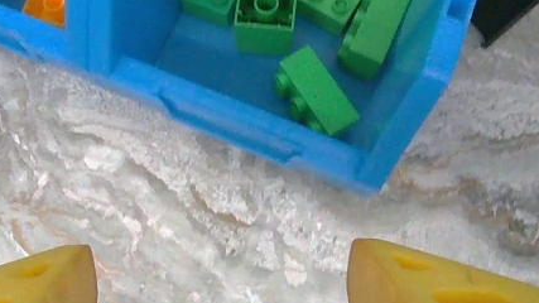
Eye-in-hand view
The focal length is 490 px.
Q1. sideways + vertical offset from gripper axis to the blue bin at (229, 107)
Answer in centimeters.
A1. Right by 0.5 centimeters and down by 4.2 centimeters.

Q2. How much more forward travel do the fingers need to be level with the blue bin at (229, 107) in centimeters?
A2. 14.1 centimeters.

